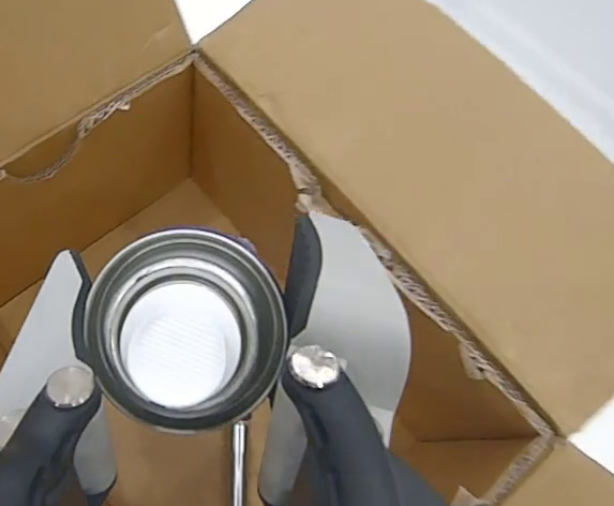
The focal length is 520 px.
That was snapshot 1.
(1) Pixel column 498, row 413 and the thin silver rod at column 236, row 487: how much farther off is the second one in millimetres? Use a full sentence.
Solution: The thin silver rod at column 236, row 487 is farther from the camera than pixel column 498, row 413 by 62 mm.
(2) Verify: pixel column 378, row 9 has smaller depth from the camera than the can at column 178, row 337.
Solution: no
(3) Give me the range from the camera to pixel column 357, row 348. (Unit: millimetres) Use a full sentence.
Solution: The picture puts pixel column 357, row 348 at a depth of 97 mm.
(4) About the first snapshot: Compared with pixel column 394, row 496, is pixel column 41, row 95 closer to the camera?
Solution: no
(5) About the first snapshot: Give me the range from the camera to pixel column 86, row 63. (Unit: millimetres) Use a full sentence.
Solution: From where the picture was taken, pixel column 86, row 63 is about 279 mm away.
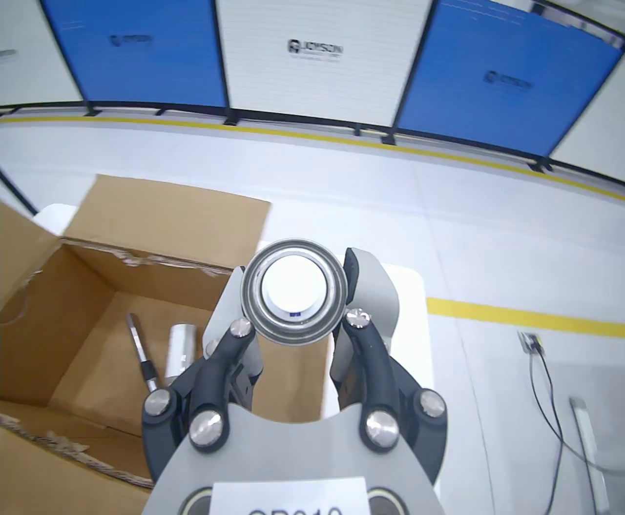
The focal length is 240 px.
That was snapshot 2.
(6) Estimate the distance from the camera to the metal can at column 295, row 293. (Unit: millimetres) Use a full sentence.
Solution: The camera is separated from the metal can at column 295, row 293 by 99 mm.
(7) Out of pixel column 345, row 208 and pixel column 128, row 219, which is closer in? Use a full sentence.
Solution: In the comparison between pixel column 345, row 208 and pixel column 128, row 219, the closer to the camera is pixel column 128, row 219.
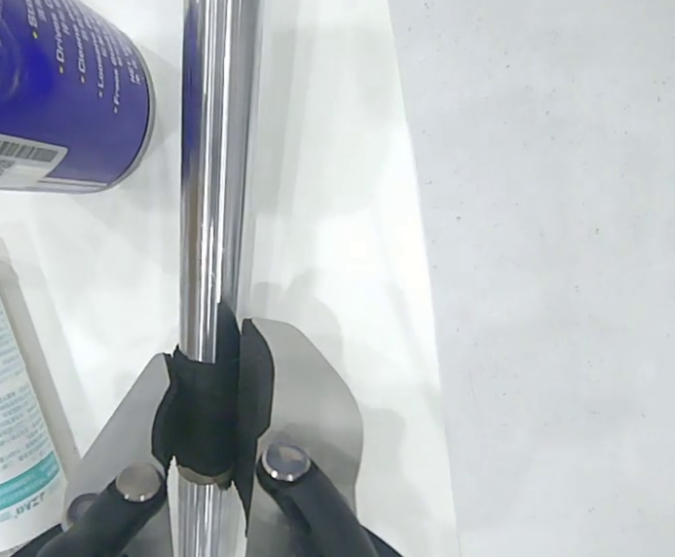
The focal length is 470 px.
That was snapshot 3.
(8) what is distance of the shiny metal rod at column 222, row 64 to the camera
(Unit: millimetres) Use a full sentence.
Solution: In camera coordinates, the shiny metal rod at column 222, row 64 has a depth of 86 mm.
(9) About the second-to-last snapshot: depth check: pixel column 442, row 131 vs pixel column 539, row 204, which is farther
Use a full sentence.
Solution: Of pixel column 442, row 131 and pixel column 539, row 204, the camera is farther from pixel column 442, row 131.
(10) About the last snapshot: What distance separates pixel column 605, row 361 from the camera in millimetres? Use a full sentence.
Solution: The picture puts pixel column 605, row 361 at a depth of 697 mm.
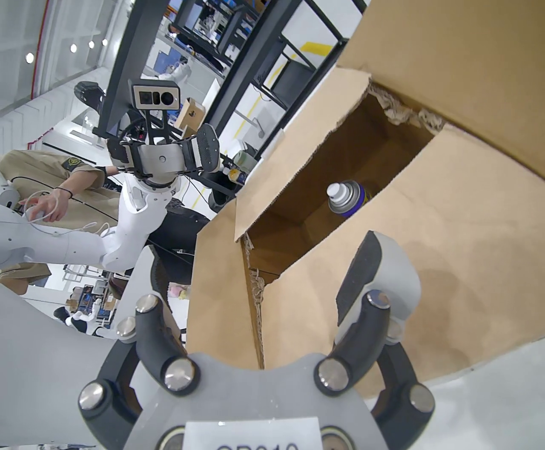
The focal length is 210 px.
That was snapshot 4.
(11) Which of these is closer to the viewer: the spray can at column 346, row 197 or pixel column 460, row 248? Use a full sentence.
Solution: Out of the spray can at column 346, row 197 and pixel column 460, row 248, closest to the camera is pixel column 460, row 248.
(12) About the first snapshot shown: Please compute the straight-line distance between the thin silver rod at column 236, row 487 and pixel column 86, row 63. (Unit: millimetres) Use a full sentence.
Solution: The actual distance between the thin silver rod at column 236, row 487 and pixel column 86, row 63 is close to 301 mm.
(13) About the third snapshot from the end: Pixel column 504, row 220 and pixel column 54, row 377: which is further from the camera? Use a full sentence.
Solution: Seen from the camera, of pixel column 504, row 220 and pixel column 54, row 377 the further one is pixel column 504, row 220.
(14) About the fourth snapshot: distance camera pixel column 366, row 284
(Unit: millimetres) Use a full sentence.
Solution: The camera is separated from pixel column 366, row 284 by 78 mm.
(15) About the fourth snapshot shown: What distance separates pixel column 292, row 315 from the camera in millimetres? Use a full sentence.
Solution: The z-distance from the camera to pixel column 292, row 315 is 179 mm.
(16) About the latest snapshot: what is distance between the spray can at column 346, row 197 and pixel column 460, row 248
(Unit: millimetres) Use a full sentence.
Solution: In the real scene, the spray can at column 346, row 197 and pixel column 460, row 248 are separated by 135 mm, point to point.
